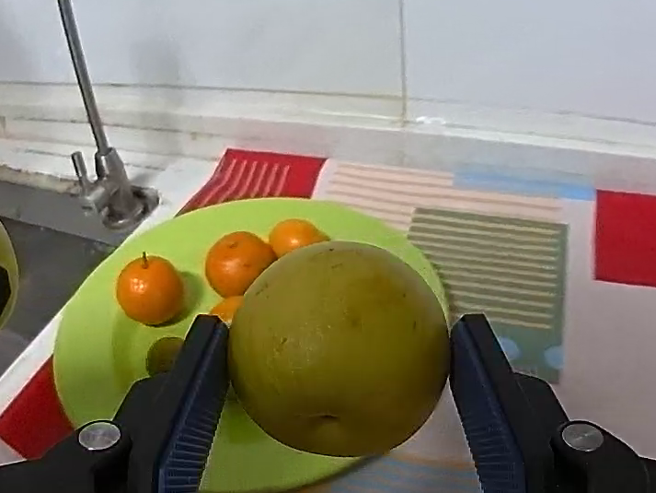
### Tell me how wide the yellow-green fruit at <339, 336> is. Measure in centimetres. Number only.
4.4

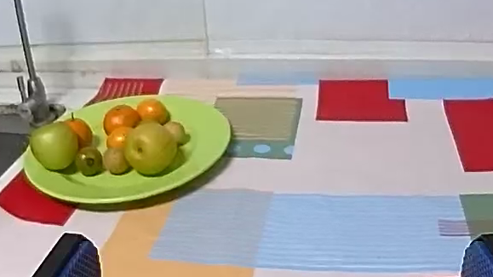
### Tell me how wide the green apple at <152, 148> is. Measure in centimetres. Number only.
4.8

